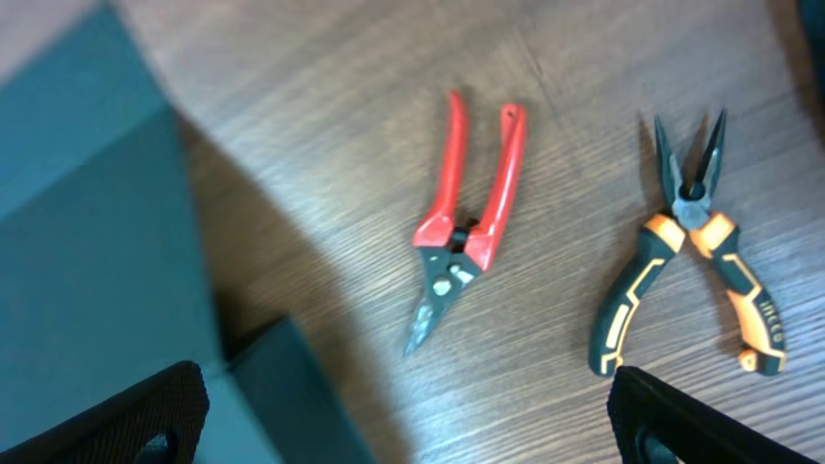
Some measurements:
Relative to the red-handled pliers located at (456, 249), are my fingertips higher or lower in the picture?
The fingertips are lower in the picture.
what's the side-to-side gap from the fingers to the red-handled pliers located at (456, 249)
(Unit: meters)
About 0.029 meters right.
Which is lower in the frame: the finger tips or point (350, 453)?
In the frame, point (350, 453) appears lower than the finger tips.
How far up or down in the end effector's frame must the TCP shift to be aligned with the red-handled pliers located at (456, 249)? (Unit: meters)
It's 0.046 meters down.
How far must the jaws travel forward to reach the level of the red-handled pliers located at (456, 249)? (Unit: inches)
6.2 inches in the pointing direction.
